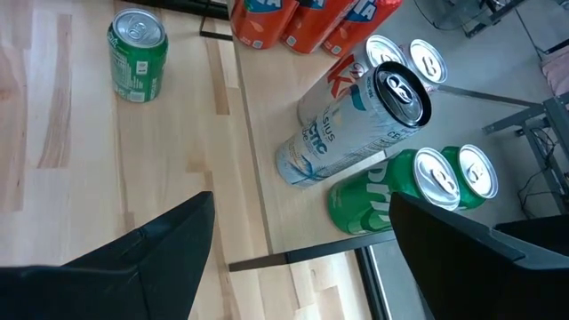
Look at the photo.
(1) If a robot misplaced the orange can at (260,16) onto the red can at (370,12)'s location, which direction in the image fixes it, left or right?
Solution: Left
(2) If I put my fingers on the left side of the silver can at (376,52), from the camera's view, are they between the silver can at (376,52) and the orange can at (260,16)?
Solution: Yes
(3) Which direction, right or left, would the silver can at (376,52) travel in this view if relocated farther from the gripper on the same side?
Solution: Right
